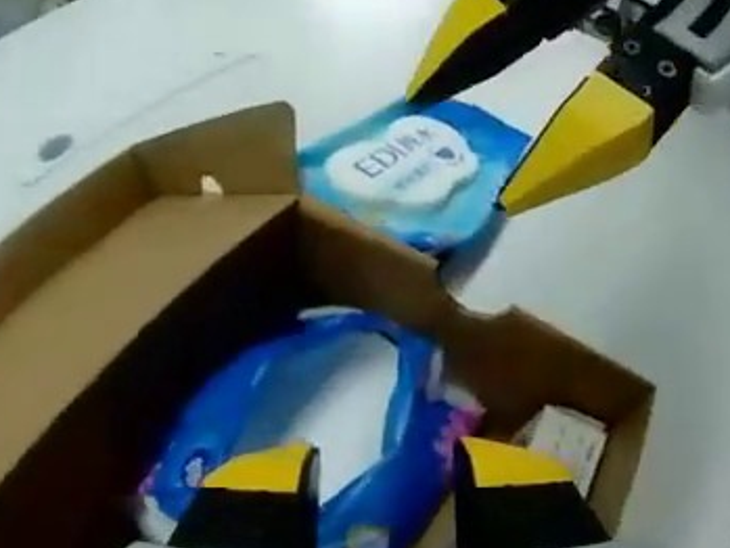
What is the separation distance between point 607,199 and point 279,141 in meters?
0.28

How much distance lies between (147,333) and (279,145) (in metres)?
0.09

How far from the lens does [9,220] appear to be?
270mm

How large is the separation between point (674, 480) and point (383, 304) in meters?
0.19

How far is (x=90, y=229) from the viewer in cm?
23.7

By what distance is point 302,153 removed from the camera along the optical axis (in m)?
0.26

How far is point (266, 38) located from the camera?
46.9 centimetres

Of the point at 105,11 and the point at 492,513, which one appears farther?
the point at 105,11

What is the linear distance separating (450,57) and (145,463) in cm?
18.6

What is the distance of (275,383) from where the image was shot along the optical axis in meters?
0.16

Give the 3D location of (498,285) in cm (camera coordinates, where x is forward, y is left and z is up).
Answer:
(25.9, -8.1, -0.7)

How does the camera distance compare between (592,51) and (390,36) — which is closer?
(390,36)

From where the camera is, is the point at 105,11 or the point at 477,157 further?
the point at 105,11

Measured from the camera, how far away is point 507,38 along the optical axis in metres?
0.13

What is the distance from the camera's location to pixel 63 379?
0.12 meters

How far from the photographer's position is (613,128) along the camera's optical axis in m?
0.09

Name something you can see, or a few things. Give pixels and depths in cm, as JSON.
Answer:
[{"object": "blue wipes pack", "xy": [383, 507], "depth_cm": 13.0}, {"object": "open shoe box", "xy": [101, 379], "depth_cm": 11.9}]

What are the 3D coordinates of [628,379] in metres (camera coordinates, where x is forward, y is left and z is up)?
(0.127, -0.088, -0.037)
